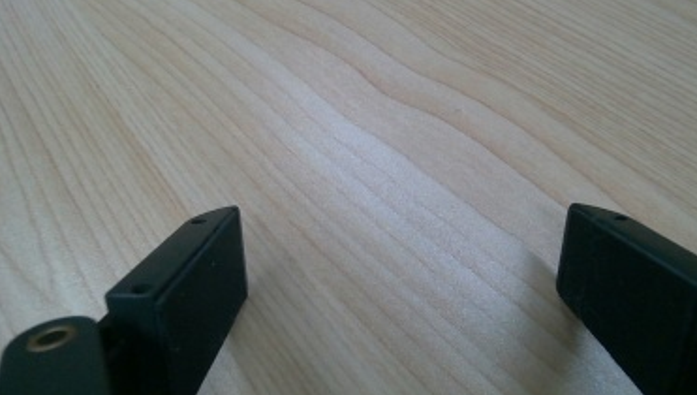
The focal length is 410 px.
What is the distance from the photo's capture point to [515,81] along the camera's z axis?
0.134 metres

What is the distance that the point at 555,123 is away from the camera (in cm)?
12.5

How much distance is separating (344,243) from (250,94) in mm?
61

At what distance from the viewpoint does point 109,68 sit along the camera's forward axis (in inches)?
5.59

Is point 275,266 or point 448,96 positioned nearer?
point 275,266

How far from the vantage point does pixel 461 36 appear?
145mm

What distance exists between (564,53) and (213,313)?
139 mm

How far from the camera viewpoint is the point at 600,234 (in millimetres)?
74

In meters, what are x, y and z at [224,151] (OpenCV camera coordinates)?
(-0.037, -0.014, 0.124)

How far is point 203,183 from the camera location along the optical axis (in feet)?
0.388

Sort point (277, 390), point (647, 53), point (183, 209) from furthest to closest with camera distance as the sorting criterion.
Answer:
point (647, 53), point (183, 209), point (277, 390)

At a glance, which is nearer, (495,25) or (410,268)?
(410,268)

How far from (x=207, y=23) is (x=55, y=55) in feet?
0.173

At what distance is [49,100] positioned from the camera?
136mm

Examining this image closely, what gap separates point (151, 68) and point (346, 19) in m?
0.071

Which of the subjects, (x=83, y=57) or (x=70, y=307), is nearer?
(x=70, y=307)

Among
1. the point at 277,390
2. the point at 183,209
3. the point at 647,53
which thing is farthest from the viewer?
the point at 647,53

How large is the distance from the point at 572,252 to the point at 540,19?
0.346 ft

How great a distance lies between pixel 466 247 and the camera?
106mm

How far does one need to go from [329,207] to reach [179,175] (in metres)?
0.045

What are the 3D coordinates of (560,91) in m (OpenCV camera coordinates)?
(0.070, -0.035, 0.131)

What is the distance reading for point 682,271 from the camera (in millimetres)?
58

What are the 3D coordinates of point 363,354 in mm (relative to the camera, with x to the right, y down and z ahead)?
(4, 36, 95)
